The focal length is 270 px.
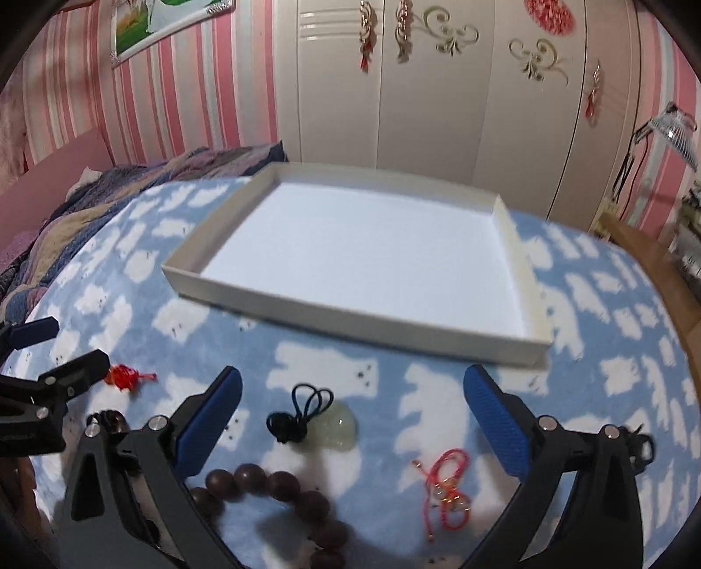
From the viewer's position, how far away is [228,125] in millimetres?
1454

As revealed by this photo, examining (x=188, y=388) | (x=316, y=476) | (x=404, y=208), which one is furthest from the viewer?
(x=404, y=208)

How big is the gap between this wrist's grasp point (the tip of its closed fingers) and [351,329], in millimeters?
57

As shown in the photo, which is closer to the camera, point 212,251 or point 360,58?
point 212,251

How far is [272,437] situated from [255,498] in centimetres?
4.3

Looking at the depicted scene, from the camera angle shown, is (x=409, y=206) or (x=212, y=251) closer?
(x=212, y=251)

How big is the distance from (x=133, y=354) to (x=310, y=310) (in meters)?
0.167

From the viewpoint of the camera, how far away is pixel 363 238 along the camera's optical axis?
11.22 inches

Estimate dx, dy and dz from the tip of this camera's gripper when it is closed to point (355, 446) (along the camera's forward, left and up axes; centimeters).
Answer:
(1.4, -0.1, -6.0)

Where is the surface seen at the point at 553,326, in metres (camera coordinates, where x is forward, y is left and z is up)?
(0.205, -0.195, -0.038)

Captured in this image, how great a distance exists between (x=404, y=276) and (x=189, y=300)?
7.96 inches

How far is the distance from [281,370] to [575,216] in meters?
1.377

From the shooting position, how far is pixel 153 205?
35.0cm

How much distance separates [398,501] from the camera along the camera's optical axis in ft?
0.385

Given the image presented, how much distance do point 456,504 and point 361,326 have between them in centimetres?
13.4

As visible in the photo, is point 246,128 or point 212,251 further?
point 246,128

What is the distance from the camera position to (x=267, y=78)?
1.217 m

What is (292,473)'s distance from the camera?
12.8 cm

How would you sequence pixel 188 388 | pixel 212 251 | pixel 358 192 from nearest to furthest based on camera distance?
pixel 188 388 < pixel 212 251 < pixel 358 192

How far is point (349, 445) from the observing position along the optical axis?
143 mm

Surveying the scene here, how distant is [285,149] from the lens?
3.285ft

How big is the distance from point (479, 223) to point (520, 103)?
0.846 meters

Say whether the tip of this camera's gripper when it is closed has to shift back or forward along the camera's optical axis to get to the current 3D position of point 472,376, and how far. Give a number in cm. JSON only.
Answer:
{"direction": "back", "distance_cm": 2.6}

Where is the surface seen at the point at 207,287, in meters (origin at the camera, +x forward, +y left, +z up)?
(0.196, 0.116, 0.000)

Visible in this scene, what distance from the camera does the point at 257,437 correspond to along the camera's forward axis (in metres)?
0.143

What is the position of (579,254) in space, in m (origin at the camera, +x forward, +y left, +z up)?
(0.285, -0.331, 0.048)

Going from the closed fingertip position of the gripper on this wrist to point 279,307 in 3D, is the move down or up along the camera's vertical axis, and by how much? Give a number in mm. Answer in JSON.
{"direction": "up", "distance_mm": 22}
